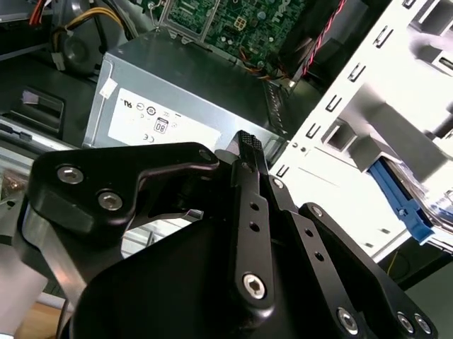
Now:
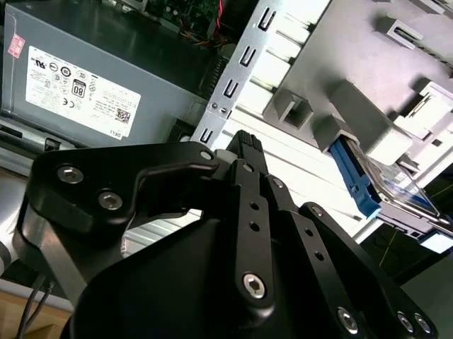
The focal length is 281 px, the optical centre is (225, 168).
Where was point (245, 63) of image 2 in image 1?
[330, 109]
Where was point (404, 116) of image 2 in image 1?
[441, 137]
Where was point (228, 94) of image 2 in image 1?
[310, 136]
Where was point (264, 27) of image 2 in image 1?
[353, 78]
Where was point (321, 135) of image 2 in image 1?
[360, 156]
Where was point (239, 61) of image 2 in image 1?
[325, 107]
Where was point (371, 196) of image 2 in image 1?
[423, 221]
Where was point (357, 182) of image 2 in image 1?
[405, 206]
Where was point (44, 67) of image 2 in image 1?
[131, 107]
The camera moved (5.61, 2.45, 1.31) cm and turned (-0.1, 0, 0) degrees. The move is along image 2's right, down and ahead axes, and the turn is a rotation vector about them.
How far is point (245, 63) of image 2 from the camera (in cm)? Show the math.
In image 1: (330, 109)
Lens distortion: small
Without the rotation = (330, 109) rotated by (0.1, 0, 0) degrees = (330, 108)
Shift in x = 330 - 245 = 85 px
Pixels from centre = 330 - 225 = 105 px
Depth = (focal length × move right - pixels from centre × move ahead) / shift = (281 × 5.61 - 105 × 1.31) / 85 = (1576.41 - 137.55) / 85 = 1438.86 / 85 = 16.9 cm
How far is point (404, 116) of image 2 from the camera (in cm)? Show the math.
In image 1: (441, 137)
Lens distortion: small
Without the rotation = (441, 137) rotated by (0.1, 0, 0) degrees = (441, 137)
Shift in x = 441 - 404 = 37 px
Pixels from centre = 441 - 225 = 216 px
Depth = (focal length × move right - pixels from centre × move ahead) / shift = (281 × 5.61 - 216 × 1.31) / 37 = (1576.41 - 282.96) / 37 = 1293.45 / 37 = 35.0 cm
